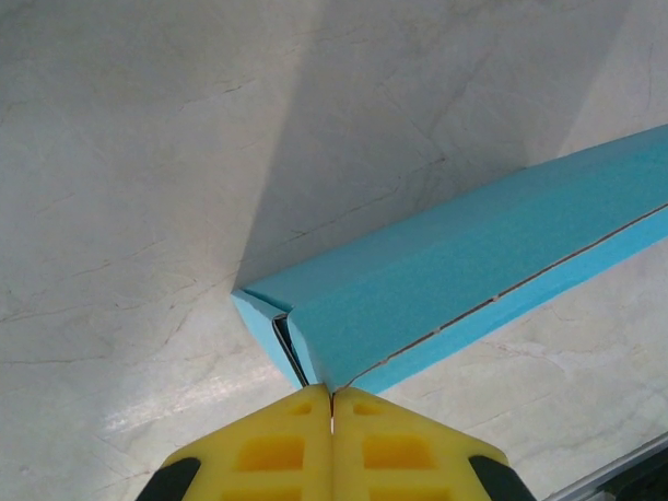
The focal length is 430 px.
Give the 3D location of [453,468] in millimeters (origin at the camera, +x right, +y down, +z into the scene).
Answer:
(17, 30, 60)

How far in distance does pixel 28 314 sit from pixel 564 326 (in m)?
0.336

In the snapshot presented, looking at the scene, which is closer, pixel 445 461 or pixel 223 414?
pixel 445 461

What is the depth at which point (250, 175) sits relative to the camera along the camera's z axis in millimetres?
216

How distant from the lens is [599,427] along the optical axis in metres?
0.355

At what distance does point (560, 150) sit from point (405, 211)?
0.125 meters

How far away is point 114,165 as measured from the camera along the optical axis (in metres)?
0.192

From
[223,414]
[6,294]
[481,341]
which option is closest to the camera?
[6,294]

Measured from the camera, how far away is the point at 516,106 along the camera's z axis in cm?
27.0

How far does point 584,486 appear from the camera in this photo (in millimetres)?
359

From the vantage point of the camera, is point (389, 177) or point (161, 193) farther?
point (389, 177)

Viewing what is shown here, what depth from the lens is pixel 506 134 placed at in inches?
10.64

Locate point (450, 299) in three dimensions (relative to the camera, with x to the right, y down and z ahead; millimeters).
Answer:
(34, 14, 124)

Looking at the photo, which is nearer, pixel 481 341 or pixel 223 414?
pixel 223 414

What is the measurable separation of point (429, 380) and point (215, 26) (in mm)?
236

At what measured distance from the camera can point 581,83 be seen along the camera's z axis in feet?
0.939

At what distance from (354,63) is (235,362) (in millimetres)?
171

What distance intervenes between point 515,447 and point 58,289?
319 mm

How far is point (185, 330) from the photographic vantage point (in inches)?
8.51

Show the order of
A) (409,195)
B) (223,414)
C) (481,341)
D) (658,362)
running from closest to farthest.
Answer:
(223,414) → (409,195) → (481,341) → (658,362)

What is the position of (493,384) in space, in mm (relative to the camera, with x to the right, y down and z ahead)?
(112, 94, 302)

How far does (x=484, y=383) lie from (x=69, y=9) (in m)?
0.314

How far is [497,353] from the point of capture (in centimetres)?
29.8
